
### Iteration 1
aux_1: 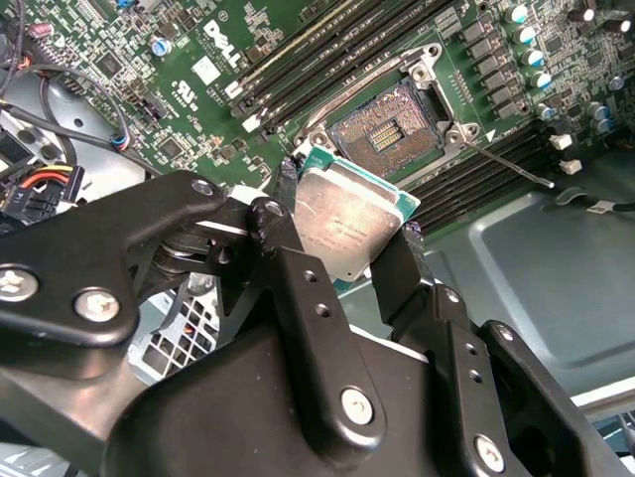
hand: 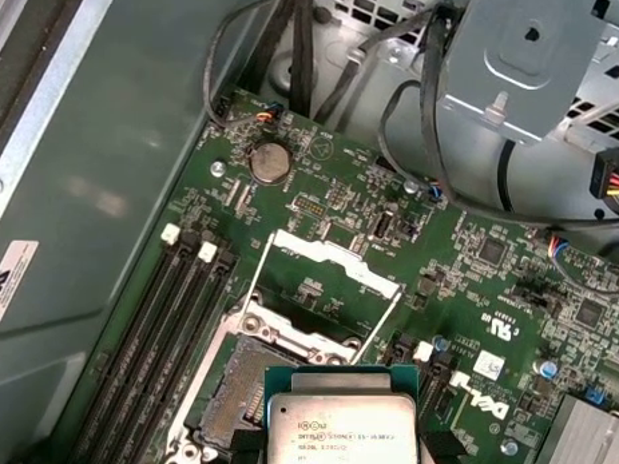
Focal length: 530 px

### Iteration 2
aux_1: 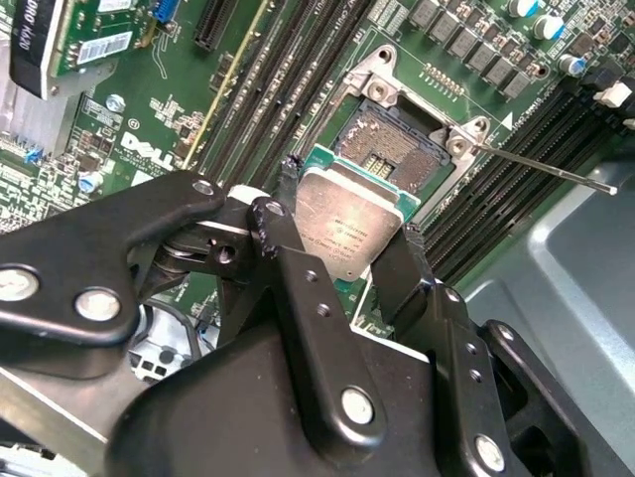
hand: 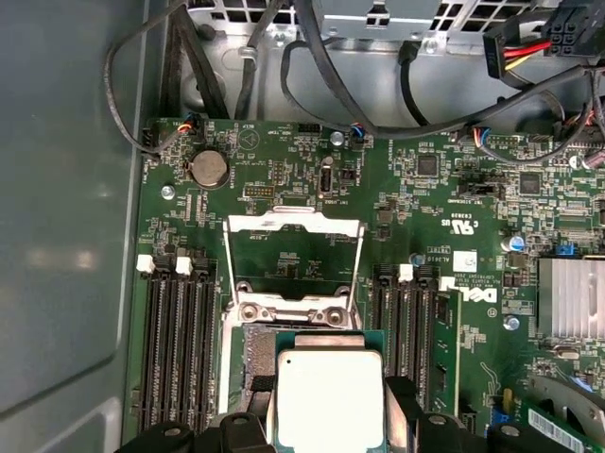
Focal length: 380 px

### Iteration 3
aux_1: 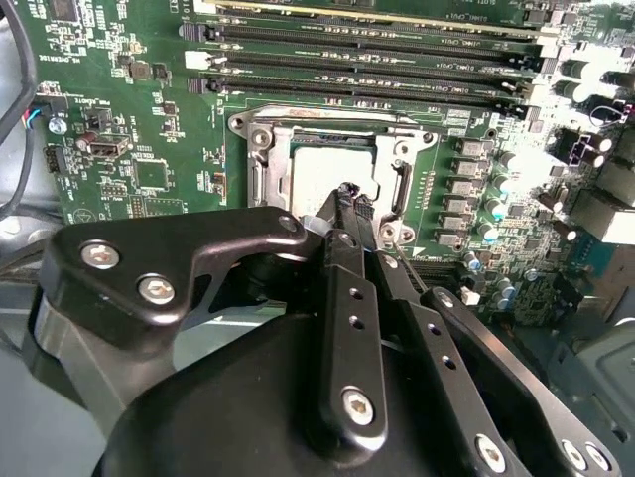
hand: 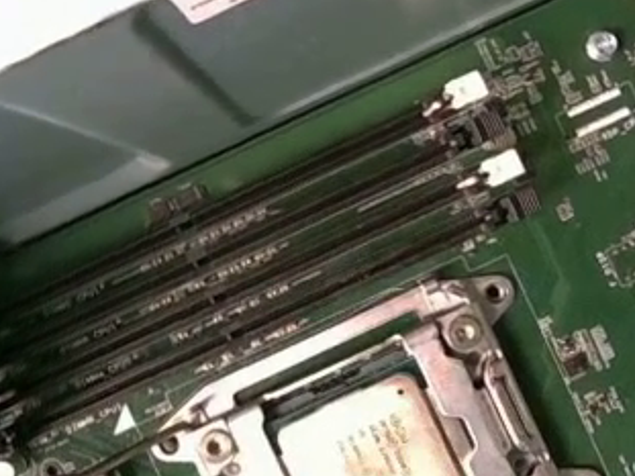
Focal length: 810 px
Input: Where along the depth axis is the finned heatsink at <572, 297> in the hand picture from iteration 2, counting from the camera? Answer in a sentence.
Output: The estimated depth of the finned heatsink at <572, 297> in the hand picture from iteration 2 from the camera is 19.3 centimetres.
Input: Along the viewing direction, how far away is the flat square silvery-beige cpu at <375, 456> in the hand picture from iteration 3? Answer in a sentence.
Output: The camera's distance to the flat square silvery-beige cpu at <375, 456> in the hand picture from iteration 3 comes out to 20.4 centimetres.
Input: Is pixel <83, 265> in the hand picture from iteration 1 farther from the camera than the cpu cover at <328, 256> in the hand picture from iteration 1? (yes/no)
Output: no
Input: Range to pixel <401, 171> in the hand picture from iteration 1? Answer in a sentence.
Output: The z-distance from the camera to pixel <401, 171> in the hand picture from iteration 1 is 27.2 centimetres.
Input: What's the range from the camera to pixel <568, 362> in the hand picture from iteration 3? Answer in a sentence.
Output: Judging by eye, pixel <568, 362> in the hand picture from iteration 3 is 20.9 centimetres from the camera.
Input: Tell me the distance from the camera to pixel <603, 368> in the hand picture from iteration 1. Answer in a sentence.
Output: The estimated depth of pixel <603, 368> in the hand picture from iteration 1 from the camera is 27.0 centimetres.
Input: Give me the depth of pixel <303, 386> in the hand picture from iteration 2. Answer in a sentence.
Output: Pixel <303, 386> in the hand picture from iteration 2 has a depth from the camera of 14.2 centimetres.
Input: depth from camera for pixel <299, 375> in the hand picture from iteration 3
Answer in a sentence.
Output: Pixel <299, 375> in the hand picture from iteration 3 is at a depth of 21.1 centimetres.
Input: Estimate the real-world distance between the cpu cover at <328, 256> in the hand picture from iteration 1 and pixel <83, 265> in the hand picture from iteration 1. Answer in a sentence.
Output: In the real scene, the cpu cover at <328, 256> in the hand picture from iteration 1 and pixel <83, 265> in the hand picture from iteration 1 are separated by 11.8 centimetres, point to point.
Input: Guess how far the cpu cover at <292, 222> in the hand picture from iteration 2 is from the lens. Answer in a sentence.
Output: The cpu cover at <292, 222> in the hand picture from iteration 2 appears at a camera distance of 20.6 centimetres.
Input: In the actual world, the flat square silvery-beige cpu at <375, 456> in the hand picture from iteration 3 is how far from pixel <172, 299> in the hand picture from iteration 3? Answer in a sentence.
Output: The 3D distance between the flat square silvery-beige cpu at <375, 456> in the hand picture from iteration 3 and pixel <172, 299> in the hand picture from iteration 3 comes to 6.6 centimetres.
